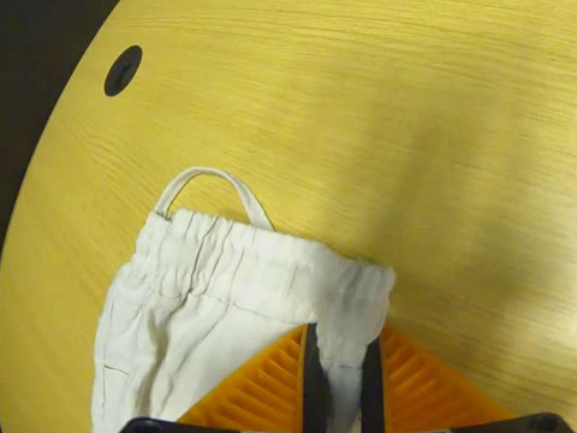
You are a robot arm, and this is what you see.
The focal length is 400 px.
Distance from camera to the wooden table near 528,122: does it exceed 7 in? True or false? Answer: False
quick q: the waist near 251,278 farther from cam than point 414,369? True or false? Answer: True
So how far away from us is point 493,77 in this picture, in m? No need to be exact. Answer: 0.13 m
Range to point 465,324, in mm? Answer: 125 mm
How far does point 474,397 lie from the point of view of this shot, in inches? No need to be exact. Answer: 3 in
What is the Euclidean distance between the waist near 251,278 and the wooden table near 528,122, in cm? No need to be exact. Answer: 13 cm
